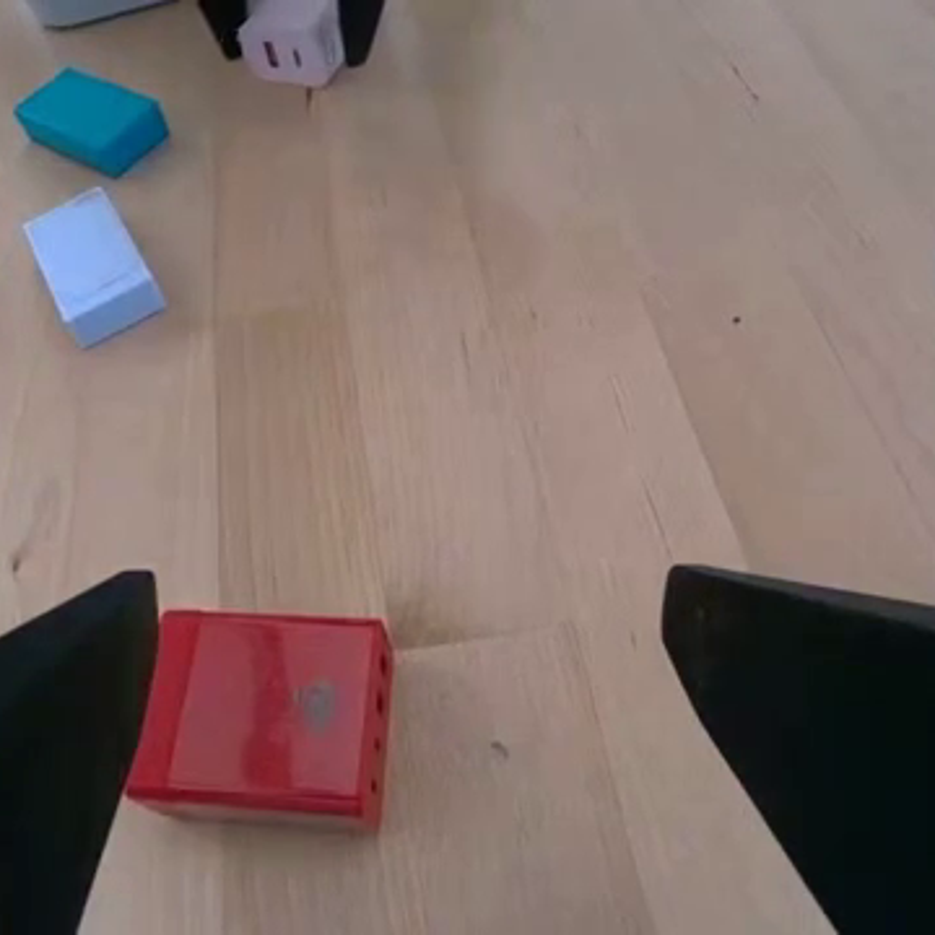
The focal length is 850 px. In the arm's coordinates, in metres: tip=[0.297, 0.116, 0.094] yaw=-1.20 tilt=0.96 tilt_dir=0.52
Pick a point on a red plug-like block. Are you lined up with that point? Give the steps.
Red plug-like block: at (261, 749)
Where the gripper would land if lowered straight down: (485, 797)
Error right in the picture ≈ -0.048 m
Error up in the picture ≈ 0.007 m
Picture right, in the arm's axes = (cos(yaw), sin(yaw)) = (cos(-1.20), sin(-1.20)) = (0.362, -0.932)
Picture up, in the arm's axes = (-sin(yaw), cos(yaw)) = (0.932, 0.362)
Move = error right × picture right + error up × picture up = -0.048 × (0.362, -0.932) + 0.007 × (0.932, 0.362) = (-0.011, 0.047) m
Target = tip + move = (0.297, 0.116) + (-0.011, 0.047) = (0.286, 0.163) m
Length of the move = √((-0.011)² + 0.047²) = 0.048 m
Lined up (within 0.02 m)? 0.048 ≥ 0.02, so no
